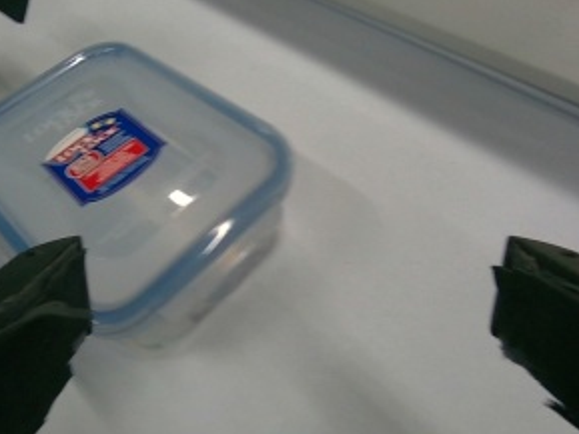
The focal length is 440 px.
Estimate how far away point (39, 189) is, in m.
0.154
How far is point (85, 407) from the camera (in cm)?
16.0
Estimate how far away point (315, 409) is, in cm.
15.1
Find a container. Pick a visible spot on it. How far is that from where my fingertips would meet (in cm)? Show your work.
Where the fingertips would meet: at (286, 253), depth ≈ 11.2 cm
Container: at (115, 157), depth ≈ 15.8 cm
Forward = object depth − fingertip depth = 15.8 − 11.2 = 4.6 cm
Right of the fingertips ≈ -5.8 cm
Down from the fingertips ≈ -3.2 cm
Total distance = √(forward² + right² + down²) = √(4.6² + (-5.8)² + (-3.2)²) = 8.1 cm
